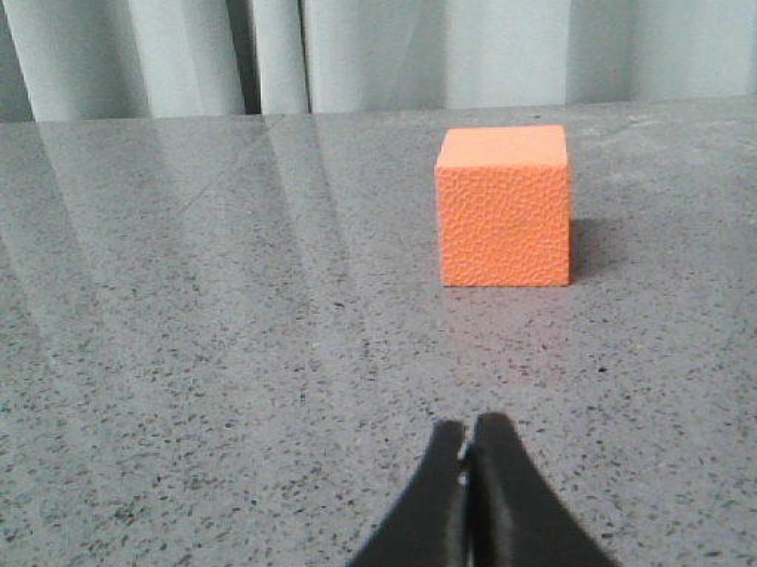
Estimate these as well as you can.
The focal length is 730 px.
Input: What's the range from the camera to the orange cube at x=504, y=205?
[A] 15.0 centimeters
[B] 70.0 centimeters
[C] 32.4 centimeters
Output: C
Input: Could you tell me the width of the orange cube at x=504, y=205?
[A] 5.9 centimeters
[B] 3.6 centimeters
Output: A
